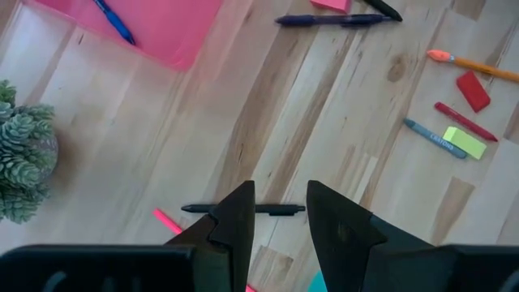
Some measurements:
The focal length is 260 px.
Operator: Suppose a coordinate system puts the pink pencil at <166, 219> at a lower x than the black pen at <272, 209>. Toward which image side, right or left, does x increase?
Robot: Right.
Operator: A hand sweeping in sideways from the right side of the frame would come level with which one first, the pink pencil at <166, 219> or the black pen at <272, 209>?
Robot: The black pen.
